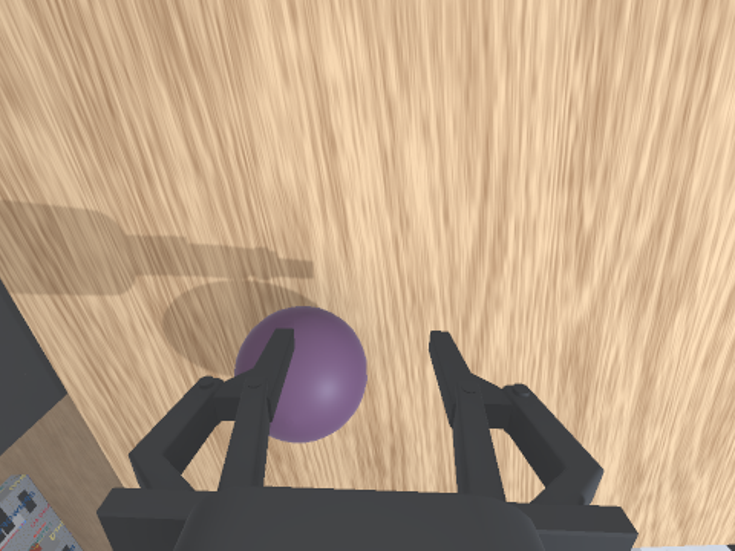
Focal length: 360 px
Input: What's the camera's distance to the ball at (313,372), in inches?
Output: 5.9
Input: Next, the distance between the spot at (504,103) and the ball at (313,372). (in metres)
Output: 0.145
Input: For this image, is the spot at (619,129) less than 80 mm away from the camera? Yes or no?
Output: no
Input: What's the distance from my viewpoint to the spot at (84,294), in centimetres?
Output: 20.0
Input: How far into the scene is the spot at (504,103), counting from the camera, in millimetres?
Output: 163
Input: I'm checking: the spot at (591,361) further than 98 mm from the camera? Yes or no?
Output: yes
